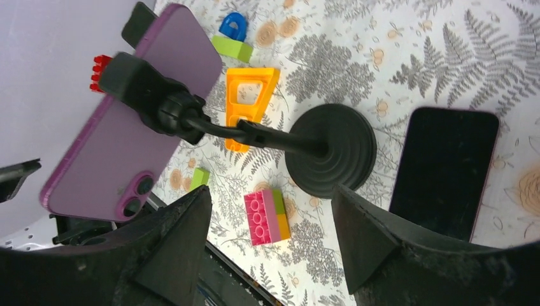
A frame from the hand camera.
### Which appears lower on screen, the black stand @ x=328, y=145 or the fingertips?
In the 2D image, the fingertips appear lower than the black stand @ x=328, y=145.

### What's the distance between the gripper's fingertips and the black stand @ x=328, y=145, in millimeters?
Approximately 179mm.

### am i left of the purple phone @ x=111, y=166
No.

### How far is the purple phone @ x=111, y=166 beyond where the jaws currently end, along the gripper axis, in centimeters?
Something like 2.2cm.

